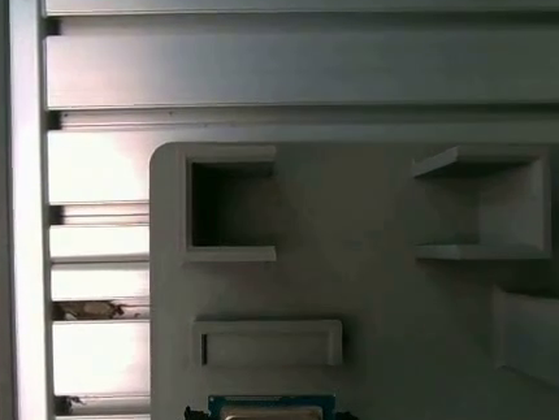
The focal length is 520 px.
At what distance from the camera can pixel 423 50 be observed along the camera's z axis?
22.7 centimetres

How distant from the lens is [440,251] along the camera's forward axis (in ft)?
0.619

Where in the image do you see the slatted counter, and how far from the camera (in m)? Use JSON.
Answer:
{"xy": [342, 48], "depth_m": 0.224}

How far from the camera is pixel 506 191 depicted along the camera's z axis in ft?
0.652

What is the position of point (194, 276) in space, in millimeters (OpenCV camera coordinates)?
(-34, 27, 204)

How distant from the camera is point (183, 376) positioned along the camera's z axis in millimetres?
201

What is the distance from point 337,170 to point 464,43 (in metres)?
0.080

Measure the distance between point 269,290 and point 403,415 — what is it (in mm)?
76

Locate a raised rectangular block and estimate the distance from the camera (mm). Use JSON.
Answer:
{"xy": [267, 342], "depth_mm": 197}

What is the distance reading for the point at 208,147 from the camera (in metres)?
0.172

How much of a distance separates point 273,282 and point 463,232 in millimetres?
81

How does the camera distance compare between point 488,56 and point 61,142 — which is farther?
point 488,56

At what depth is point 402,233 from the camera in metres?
0.214

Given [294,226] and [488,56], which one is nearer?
[294,226]

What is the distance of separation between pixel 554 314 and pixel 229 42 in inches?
6.36

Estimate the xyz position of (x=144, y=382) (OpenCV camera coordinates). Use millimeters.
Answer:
(-56, 72, 208)

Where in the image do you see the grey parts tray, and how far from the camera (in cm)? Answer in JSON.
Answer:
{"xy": [407, 349], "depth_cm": 21.2}

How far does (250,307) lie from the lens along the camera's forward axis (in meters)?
0.206

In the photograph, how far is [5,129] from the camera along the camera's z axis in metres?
0.209
